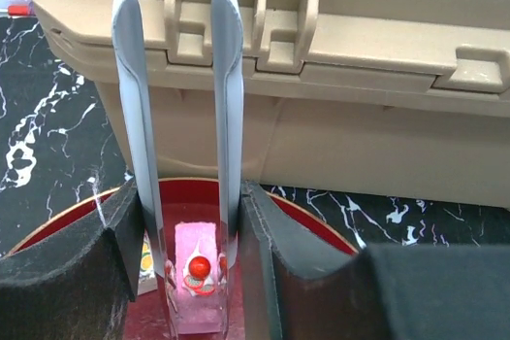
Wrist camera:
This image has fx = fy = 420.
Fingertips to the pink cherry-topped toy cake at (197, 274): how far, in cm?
The distance separating the pink cherry-topped toy cake at (197, 274) from the fingertips is 12.8 cm.

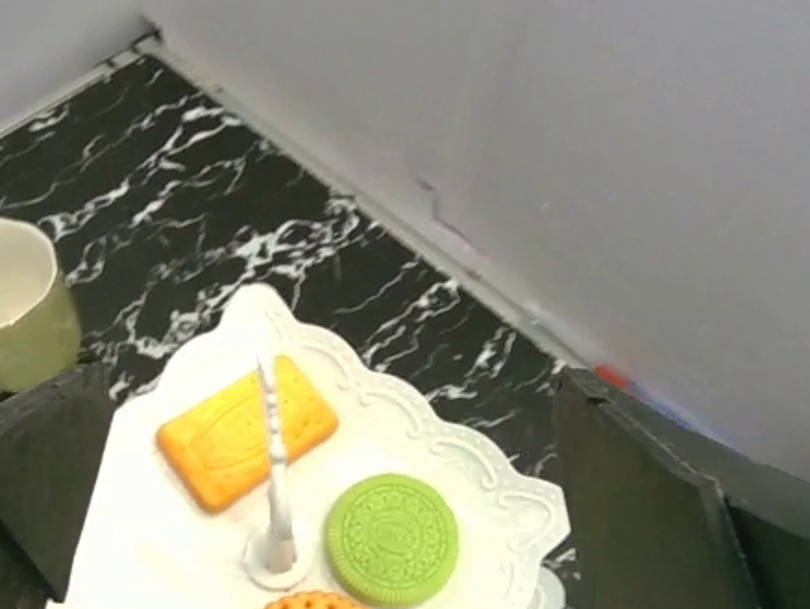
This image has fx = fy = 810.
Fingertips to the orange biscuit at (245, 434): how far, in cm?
The distance separating the orange biscuit at (245, 434) from the fingertips is 13.4 cm.

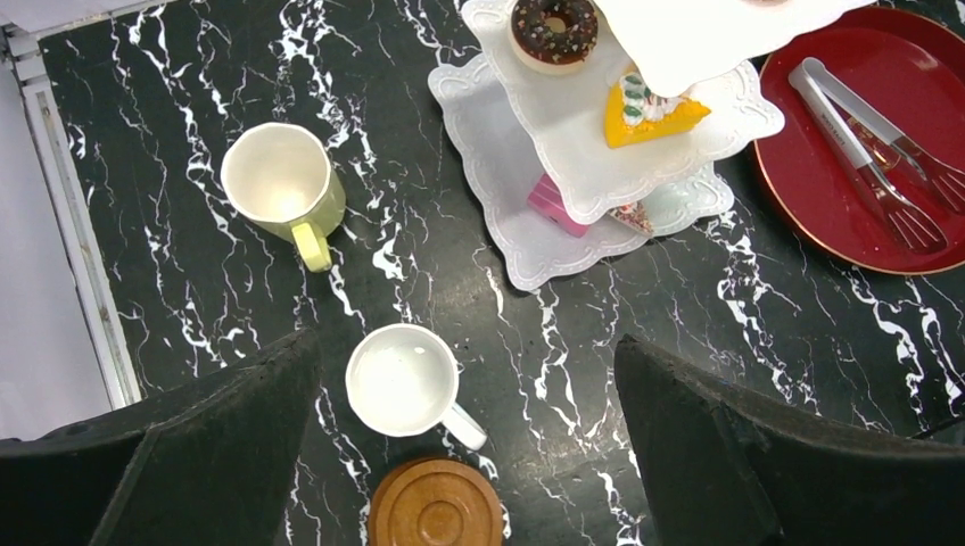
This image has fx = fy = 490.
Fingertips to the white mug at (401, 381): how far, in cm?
The distance separating the white mug at (401, 381) from the fingertips is 29.5 cm.

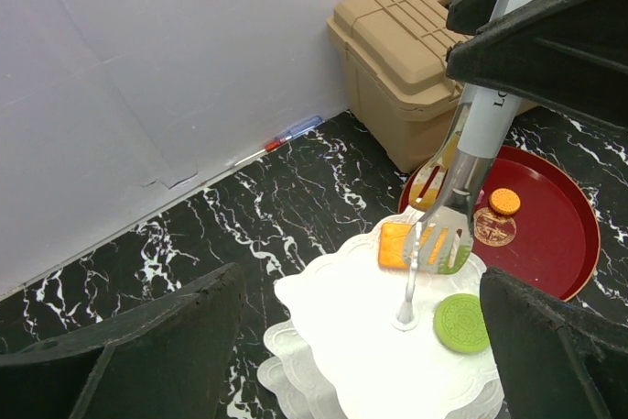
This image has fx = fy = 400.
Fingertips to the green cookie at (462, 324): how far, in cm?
The distance separating the green cookie at (462, 324) from the fingertips is 16.3 cm.

